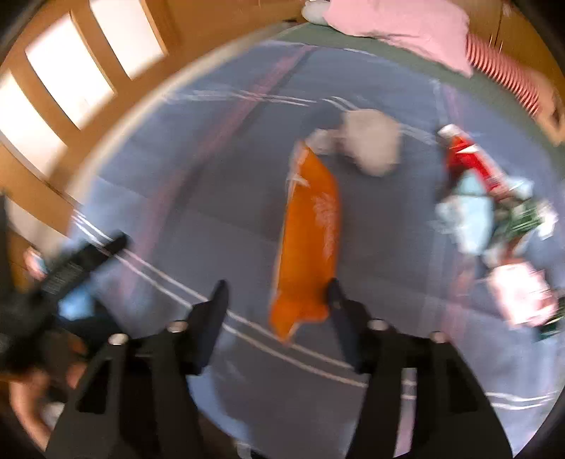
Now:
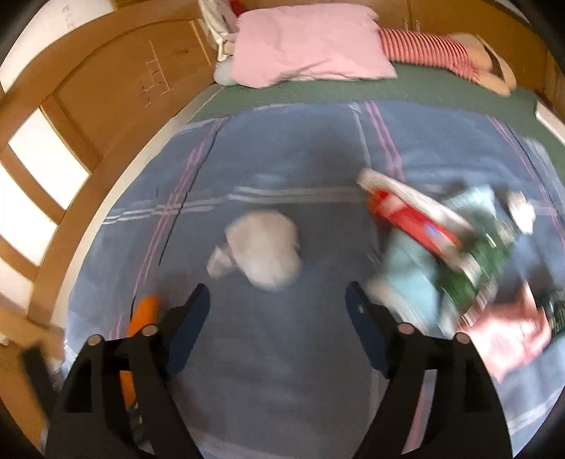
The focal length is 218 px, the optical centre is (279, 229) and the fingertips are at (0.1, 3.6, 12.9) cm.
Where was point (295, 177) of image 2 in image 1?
[386, 108]
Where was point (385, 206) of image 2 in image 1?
[462, 152]
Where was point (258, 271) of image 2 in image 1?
[367, 153]
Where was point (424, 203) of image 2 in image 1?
[492, 162]
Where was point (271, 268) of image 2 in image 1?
[380, 154]
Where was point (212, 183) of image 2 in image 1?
[304, 87]
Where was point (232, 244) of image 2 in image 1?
[351, 123]
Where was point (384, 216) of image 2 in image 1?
[459, 159]
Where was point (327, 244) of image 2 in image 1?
[410, 163]
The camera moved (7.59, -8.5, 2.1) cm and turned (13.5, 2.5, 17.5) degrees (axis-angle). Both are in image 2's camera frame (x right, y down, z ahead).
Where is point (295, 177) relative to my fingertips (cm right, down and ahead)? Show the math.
Match in image 1: (386, 108)
Lens distortion: too large to triangulate
Depth ≈ 29.4 cm
Right of the camera = (x − centre x) × depth ÷ focal length = (295 − 279) × 29.4 ÷ 218 = 2.2 cm
Down from the camera = (y − centre y) × depth ÷ focal length = (177 − 229) × 29.4 ÷ 218 = -7.0 cm
From the fingertips = (right, down, depth) − fingertips = (2.2, -7.0, 29.4) − (0.1, 3.6, 12.9) = (2.1, -10.6, 16.5) cm
Would the fingertips close on that exact spot? no
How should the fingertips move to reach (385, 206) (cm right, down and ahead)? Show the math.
Match in image 1: (462, 152)
Lens distortion: too large to triangulate
Depth ≈ 17.3 cm
Right of the camera ≈ 9.2 cm
Down from the camera ≈ -2.1 cm
From the fingertips = (right, down, depth) − fingertips = (9.2, -2.1, 17.3) − (0.1, 3.6, 12.9) = (9.1, -5.7, 4.4) cm
Would the fingertips close on that exact spot? no
